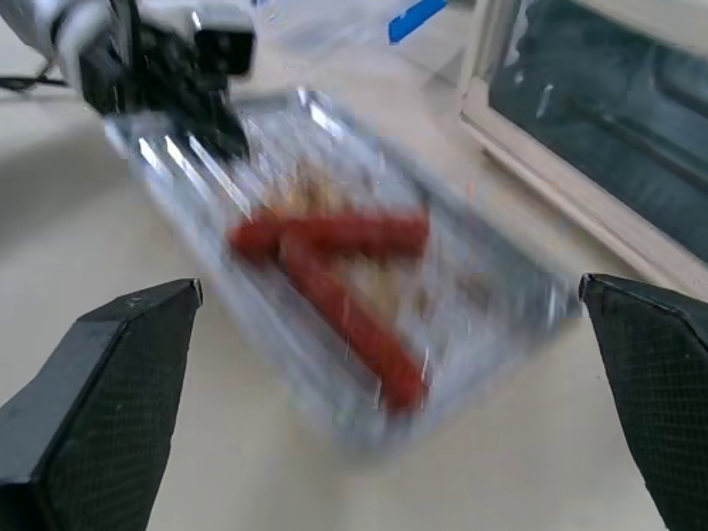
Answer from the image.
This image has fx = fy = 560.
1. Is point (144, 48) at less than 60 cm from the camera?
Yep.
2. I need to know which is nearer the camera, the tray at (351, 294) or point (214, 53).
The tray at (351, 294) is the nearer one.
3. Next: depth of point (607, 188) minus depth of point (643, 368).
Roughly 27 cm farther from the camera.
